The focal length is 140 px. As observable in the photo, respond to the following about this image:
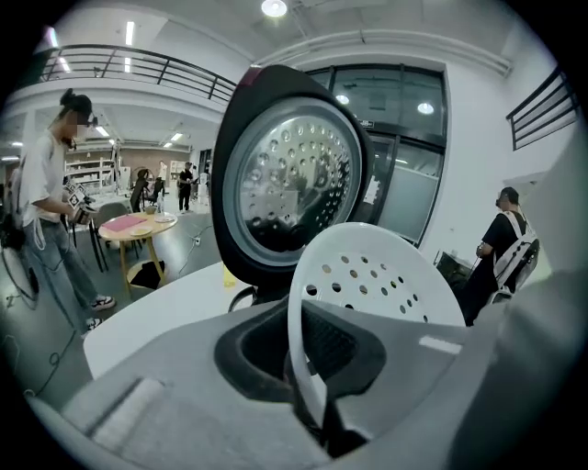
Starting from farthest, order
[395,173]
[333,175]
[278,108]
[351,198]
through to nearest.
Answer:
[395,173] → [351,198] → [333,175] → [278,108]

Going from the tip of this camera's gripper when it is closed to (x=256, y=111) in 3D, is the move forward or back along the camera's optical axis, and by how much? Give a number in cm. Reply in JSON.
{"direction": "back", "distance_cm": 2.4}

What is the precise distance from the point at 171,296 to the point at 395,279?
52.8 centimetres

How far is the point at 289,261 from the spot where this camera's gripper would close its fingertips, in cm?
10.3

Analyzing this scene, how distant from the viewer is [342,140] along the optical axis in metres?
0.167

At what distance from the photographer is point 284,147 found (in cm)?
13.0

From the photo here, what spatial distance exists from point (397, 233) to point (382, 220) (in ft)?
1.245

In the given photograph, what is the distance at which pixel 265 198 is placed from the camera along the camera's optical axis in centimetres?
14.7

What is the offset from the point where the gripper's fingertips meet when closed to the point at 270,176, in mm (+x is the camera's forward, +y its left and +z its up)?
(28, 31, 113)

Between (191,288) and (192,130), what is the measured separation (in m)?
5.345

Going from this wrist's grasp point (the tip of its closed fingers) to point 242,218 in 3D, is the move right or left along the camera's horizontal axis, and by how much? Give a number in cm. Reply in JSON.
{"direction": "left", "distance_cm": 5.9}

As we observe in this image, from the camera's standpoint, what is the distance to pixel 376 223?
245.1 centimetres

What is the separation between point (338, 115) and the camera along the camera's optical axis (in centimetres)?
13.5

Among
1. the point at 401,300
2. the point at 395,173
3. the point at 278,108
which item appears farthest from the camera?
the point at 395,173

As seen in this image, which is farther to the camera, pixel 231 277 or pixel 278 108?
pixel 231 277

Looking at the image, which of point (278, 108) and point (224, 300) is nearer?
point (278, 108)

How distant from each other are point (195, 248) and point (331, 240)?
2290 millimetres

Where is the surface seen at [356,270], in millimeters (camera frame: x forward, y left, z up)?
(130, -64, -37)

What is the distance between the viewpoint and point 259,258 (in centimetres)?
16.8

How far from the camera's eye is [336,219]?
25.3cm

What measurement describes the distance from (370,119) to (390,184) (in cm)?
143.6

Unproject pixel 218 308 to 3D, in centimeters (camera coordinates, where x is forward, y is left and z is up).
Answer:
(33.2, 20.7, -21.0)

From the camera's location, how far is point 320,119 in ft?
0.432

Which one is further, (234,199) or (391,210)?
(391,210)

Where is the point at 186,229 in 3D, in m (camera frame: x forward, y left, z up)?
(2.346, 2.103, 0.071)

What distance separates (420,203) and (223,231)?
3056 mm

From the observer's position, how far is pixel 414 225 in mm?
2085
